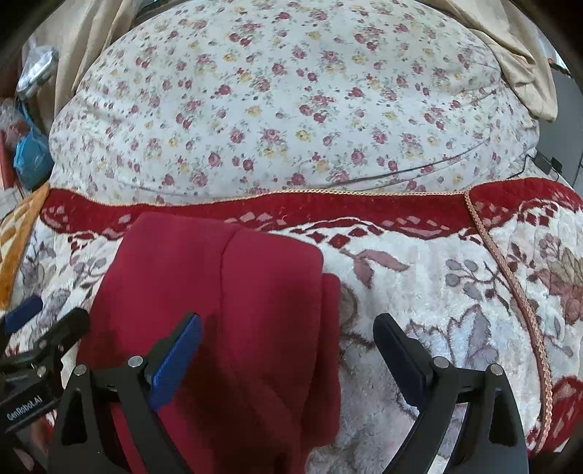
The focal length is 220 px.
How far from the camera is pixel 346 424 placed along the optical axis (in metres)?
0.120

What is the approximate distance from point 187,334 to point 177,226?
0.126 metres

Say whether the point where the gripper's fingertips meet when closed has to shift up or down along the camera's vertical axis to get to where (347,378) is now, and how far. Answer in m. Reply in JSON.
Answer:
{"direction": "down", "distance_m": 0.060}

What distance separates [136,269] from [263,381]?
0.136 m

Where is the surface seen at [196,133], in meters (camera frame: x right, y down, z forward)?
(-0.176, -0.227, 0.365)

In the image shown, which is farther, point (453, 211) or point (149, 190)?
point (149, 190)

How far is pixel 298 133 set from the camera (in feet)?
1.169

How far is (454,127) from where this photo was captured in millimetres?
323

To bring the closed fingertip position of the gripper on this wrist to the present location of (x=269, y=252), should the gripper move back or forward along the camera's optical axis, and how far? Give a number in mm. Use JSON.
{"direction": "forward", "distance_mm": 37}

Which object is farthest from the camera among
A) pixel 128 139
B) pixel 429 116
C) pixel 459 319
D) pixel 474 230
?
pixel 128 139

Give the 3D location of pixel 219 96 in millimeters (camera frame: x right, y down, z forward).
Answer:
(-132, -298, 343)

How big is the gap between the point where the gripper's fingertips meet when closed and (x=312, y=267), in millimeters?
43

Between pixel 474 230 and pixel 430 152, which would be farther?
pixel 430 152

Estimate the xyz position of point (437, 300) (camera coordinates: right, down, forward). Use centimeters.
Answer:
(15.7, 5.2, 19.3)

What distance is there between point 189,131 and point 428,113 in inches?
19.33

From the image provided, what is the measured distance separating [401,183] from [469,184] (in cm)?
18.1

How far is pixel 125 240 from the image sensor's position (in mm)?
174

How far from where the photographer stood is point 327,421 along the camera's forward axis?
0.102 m

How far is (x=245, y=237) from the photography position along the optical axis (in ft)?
0.589

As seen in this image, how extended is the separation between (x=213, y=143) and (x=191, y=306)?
341mm

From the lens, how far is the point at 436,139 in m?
0.333

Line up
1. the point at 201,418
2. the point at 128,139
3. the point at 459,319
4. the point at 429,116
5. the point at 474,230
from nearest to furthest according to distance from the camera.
the point at 201,418 < the point at 459,319 < the point at 474,230 < the point at 429,116 < the point at 128,139

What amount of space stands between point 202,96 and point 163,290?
39.5 centimetres

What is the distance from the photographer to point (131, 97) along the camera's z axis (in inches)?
13.78

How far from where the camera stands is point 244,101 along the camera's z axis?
1.134 ft

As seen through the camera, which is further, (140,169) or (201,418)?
(140,169)

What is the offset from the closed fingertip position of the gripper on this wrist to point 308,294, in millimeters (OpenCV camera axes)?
(12, -9, 13)
